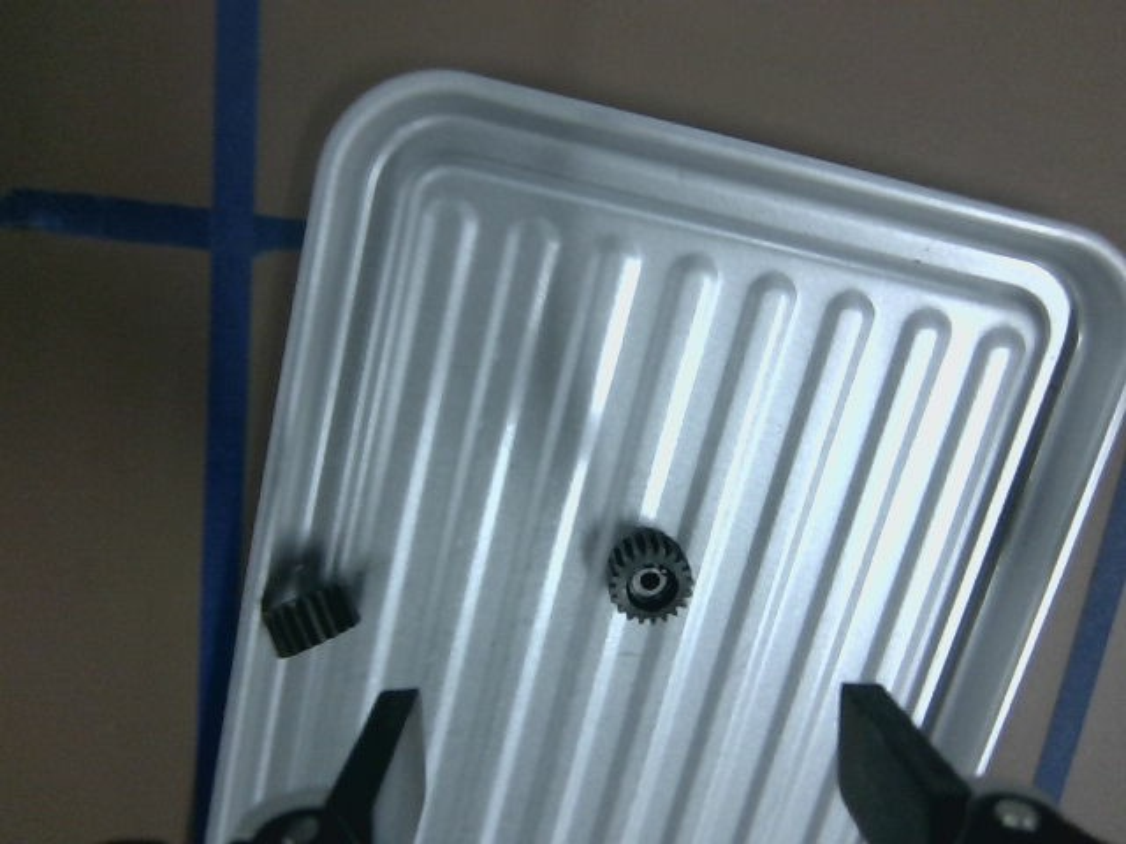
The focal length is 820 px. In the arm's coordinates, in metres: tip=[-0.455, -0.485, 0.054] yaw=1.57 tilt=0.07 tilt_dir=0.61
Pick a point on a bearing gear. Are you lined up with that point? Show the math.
Bearing gear: at (651, 575)
Going straight down, the gripper lands at: (601, 598)
Gap right in the image ≈ 0.013 m
Gap up in the image ≈ 0.009 m
Image right, in the arm's axes = (cos(yaw), sin(yaw)) = (cos(1.57), sin(1.57)) = (0.001, 1.000)
Image up, in the arm's axes = (-sin(yaw), cos(yaw)) = (-1.000, 0.001)
Move = gap right × image right + gap up × image up = 0.013 × (0.001, 1.000) + 0.009 × (-1.000, 0.001) = (-0.009, 0.013) m
Target = tip + move = (-0.455, -0.485) + (-0.009, 0.013) = (-0.464, -0.472) m
Length of the move = √((-0.009)² + 0.013²) = 0.016 m
Lined up (within 0.02 m)? 0.016 < 0.02, so yes
